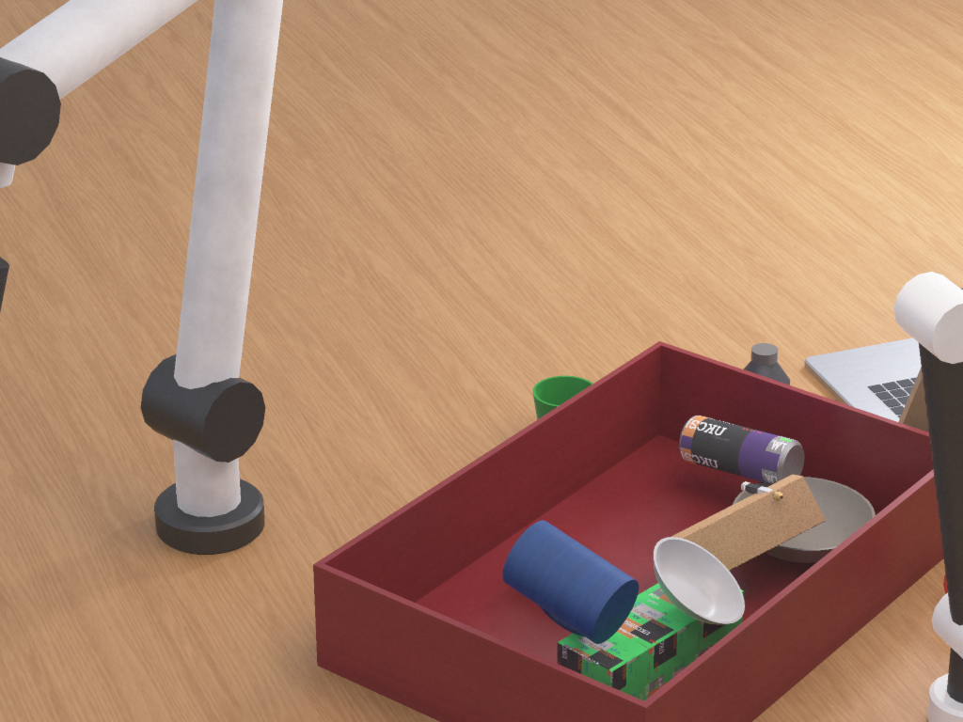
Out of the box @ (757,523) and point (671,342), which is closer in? Of the box @ (757,523) and point (671,342), the one in front from the camera's view is the box @ (757,523).
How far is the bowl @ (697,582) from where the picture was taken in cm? The camera sees the bowl @ (697,582) at a depth of 270 cm.
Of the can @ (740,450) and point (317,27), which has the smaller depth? Comparing the can @ (740,450) and point (317,27), the smaller distance from the camera belongs to the can @ (740,450).
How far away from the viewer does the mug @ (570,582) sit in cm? The camera sees the mug @ (570,582) at a depth of 256 cm.
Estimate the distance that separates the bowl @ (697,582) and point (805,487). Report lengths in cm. Measured point to point, the bowl @ (697,582) and point (805,487) are 17 cm apart.
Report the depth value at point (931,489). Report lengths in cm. From the viewpoint of this photo, point (931,489) is 282 cm away.
